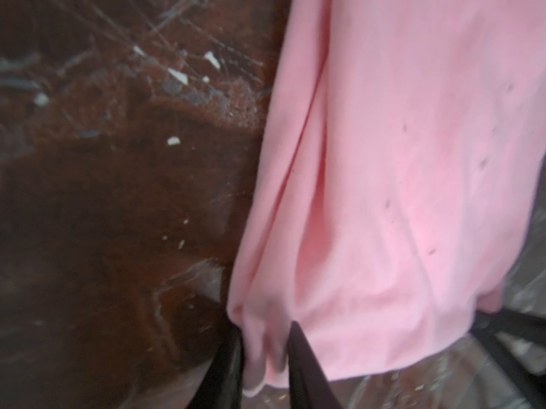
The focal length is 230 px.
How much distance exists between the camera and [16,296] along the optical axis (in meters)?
0.059

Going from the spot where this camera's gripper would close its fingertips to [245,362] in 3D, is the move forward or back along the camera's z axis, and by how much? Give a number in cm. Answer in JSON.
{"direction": "back", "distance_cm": 2.3}

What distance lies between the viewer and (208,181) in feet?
0.251

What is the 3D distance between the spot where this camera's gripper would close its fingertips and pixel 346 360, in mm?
55

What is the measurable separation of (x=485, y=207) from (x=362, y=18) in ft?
0.461

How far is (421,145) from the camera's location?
109 millimetres

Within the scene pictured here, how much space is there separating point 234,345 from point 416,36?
0.423ft

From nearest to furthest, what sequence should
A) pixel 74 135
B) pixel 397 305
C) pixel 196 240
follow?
pixel 74 135 < pixel 196 240 < pixel 397 305

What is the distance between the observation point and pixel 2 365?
0.061m

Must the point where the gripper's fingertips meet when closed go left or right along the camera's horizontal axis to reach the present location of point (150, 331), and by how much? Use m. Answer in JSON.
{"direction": "left", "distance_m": 0.038}

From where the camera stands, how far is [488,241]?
0.540ft

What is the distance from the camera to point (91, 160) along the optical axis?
61 millimetres

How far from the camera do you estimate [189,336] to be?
86 millimetres

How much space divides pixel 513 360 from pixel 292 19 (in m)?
0.231

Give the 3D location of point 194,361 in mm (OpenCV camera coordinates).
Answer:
(-31, 58, 89)

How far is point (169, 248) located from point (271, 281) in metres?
0.039

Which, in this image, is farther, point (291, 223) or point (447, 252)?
point (447, 252)

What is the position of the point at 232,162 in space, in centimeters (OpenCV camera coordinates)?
(-1.4, -1.4, 7.9)

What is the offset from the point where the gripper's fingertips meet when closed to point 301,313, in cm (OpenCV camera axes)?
(1.7, -0.6, 0.7)

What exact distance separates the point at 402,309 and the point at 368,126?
9.5cm

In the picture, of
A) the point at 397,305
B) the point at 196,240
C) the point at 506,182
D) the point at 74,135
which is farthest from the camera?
the point at 506,182

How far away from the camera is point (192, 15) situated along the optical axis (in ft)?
0.211

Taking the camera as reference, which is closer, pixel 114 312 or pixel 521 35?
pixel 114 312

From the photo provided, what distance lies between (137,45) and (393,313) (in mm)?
152

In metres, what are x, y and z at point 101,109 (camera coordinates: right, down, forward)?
(-0.046, -0.024, 0.059)

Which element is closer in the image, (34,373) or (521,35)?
(34,373)

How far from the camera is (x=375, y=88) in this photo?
0.290 ft
